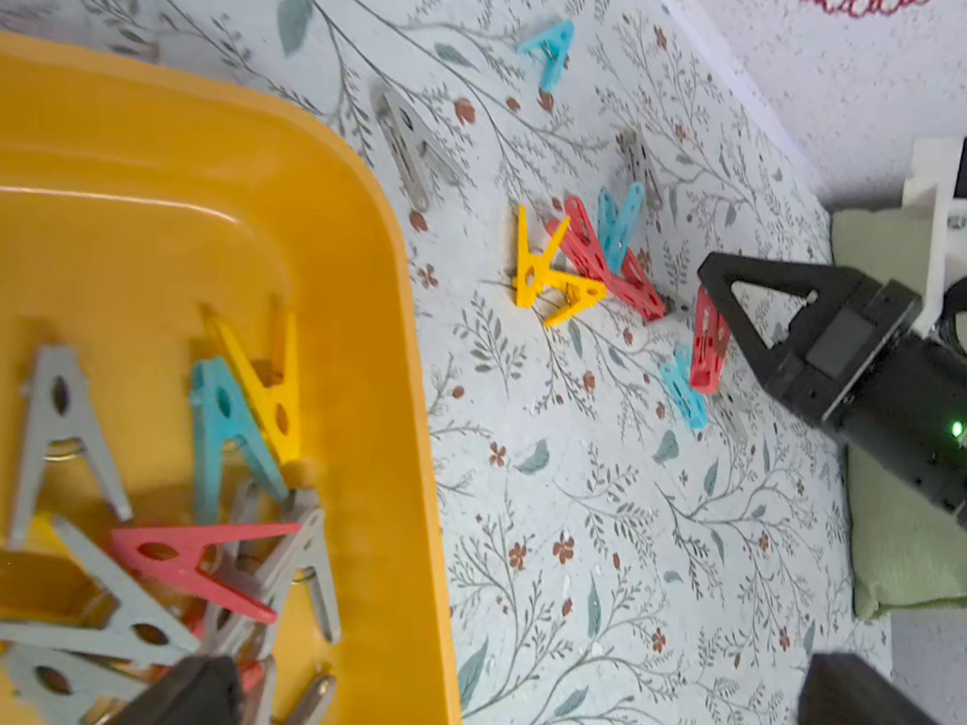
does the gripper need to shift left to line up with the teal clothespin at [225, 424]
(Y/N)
Y
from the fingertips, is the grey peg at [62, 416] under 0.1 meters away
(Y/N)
N
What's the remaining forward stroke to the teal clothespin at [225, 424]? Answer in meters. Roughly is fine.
Roughly 0.12 meters.
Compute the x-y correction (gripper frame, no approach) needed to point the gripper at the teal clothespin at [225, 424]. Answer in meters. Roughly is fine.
Left 0.11 meters and down 0.04 meters.
